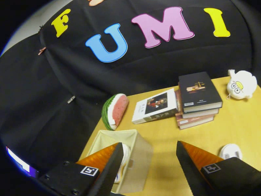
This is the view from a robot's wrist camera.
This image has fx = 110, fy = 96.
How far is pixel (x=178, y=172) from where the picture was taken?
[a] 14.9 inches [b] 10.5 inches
b
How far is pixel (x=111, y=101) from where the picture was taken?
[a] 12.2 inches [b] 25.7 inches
b
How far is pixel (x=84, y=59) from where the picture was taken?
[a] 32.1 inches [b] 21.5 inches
a
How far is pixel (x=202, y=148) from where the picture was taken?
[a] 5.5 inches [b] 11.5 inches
b
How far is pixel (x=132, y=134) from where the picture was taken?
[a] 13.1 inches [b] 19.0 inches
a
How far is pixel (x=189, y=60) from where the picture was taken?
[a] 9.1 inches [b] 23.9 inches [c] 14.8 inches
b
